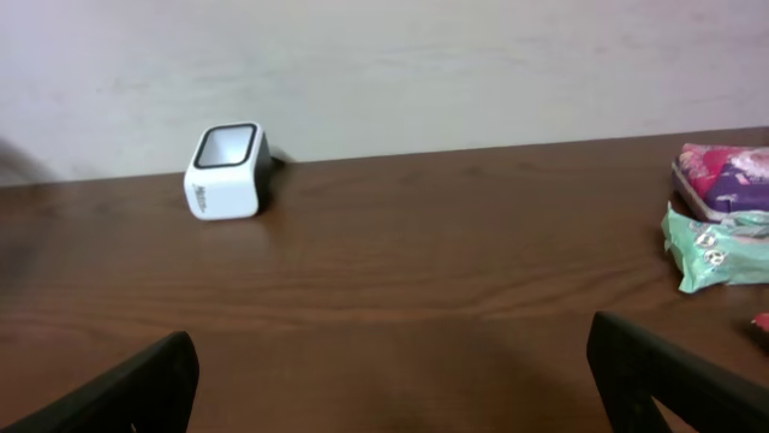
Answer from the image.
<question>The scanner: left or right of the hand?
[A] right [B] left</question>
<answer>[B] left</answer>
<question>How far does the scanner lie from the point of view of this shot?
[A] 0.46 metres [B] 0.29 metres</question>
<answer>[A] 0.46 metres</answer>
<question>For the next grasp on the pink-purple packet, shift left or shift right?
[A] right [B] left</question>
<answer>[A] right</answer>
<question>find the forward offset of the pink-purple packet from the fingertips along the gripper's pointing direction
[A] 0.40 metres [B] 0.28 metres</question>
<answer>[B] 0.28 metres</answer>
